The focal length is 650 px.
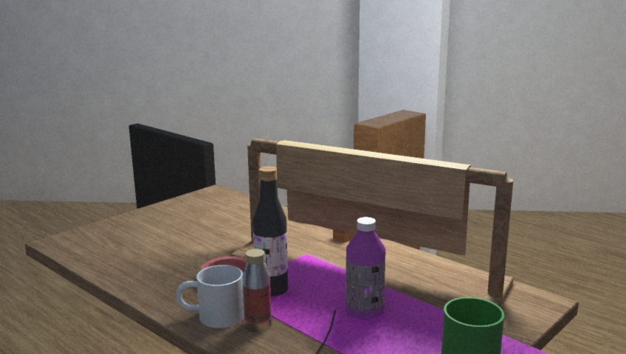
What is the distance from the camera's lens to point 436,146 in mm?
2885

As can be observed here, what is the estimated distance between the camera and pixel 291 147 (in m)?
1.251

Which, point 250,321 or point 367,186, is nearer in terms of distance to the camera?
point 250,321

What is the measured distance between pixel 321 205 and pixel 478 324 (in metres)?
0.451

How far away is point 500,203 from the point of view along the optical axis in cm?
108.6

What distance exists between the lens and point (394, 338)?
1.032 m

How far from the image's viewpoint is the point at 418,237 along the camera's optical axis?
1215mm

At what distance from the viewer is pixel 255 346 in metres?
1.017

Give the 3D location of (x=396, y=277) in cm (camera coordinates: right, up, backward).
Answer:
(16.0, -19.2, -123.8)

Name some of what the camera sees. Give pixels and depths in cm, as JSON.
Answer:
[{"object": "mug", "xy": [216, 298], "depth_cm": 105.5}, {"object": "bottle", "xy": [272, 231], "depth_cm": 112.9}]

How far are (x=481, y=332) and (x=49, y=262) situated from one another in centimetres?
90.3

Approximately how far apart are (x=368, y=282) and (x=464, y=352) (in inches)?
9.19

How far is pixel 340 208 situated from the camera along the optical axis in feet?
4.199

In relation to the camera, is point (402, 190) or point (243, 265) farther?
point (243, 265)

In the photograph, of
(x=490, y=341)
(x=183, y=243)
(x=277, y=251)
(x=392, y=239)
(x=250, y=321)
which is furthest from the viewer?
(x=183, y=243)

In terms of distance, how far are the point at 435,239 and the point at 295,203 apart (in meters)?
0.298

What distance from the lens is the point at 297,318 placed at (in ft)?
3.586

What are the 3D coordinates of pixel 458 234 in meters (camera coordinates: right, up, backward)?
(0.263, -0.103, -1.172)
